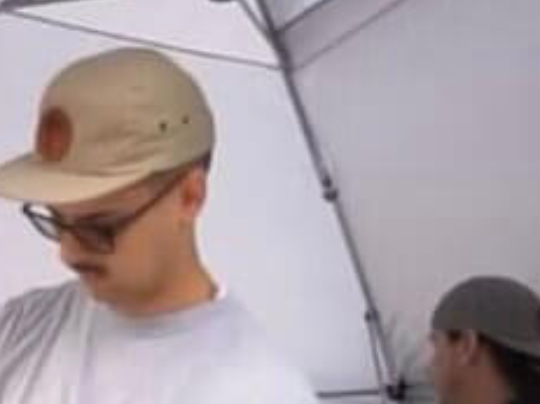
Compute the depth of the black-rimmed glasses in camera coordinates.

2.15 m

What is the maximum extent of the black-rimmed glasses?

0.16 m

